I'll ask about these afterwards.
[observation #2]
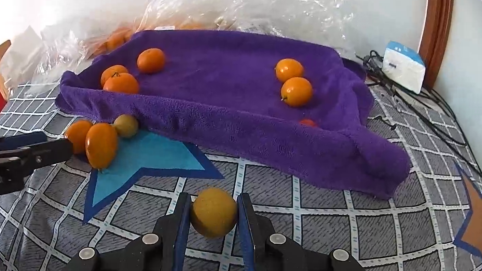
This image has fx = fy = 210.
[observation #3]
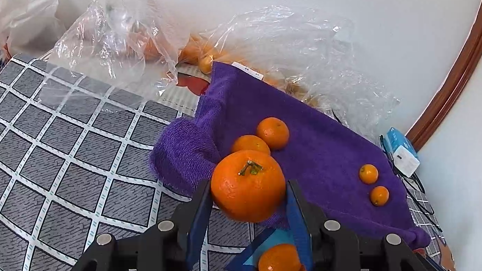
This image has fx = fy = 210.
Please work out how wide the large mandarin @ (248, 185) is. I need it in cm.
3.9
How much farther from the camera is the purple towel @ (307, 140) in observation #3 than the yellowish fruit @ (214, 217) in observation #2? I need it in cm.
22.0
